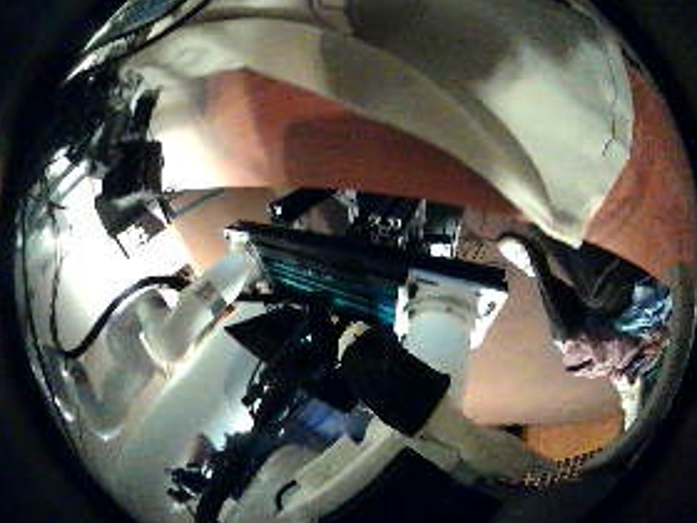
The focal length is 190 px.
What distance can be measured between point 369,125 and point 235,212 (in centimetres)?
215.3

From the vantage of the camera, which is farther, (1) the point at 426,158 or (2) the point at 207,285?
(2) the point at 207,285

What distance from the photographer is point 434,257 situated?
242mm

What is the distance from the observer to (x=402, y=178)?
12.2 centimetres

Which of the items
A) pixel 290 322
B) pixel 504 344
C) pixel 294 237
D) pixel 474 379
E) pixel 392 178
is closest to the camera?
pixel 392 178

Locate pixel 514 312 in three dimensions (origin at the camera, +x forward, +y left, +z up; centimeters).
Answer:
(95.0, -108.8, -35.1)

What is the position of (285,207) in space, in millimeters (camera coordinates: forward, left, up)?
(368, 131, 109)

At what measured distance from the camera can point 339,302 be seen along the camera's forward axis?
0.37 m

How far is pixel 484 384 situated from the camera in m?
1.63

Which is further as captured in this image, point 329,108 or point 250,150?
point 250,150

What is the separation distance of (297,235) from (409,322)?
24.5 centimetres

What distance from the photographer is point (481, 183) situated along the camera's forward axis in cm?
9.6

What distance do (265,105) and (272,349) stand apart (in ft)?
1.39

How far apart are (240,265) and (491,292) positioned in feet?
1.56

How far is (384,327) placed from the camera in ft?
1.14

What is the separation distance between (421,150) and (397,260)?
0.16 metres

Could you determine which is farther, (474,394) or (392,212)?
(474,394)

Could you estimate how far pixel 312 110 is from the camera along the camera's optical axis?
0.12 meters

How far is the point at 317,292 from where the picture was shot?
1.290 ft

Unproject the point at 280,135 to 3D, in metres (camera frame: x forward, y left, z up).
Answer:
(0.146, 0.064, 0.114)

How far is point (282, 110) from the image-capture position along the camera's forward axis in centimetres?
12.9

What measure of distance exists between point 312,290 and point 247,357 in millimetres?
636

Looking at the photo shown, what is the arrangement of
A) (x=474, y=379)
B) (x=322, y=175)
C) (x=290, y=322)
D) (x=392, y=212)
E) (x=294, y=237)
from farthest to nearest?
(x=474, y=379) → (x=290, y=322) → (x=294, y=237) → (x=392, y=212) → (x=322, y=175)
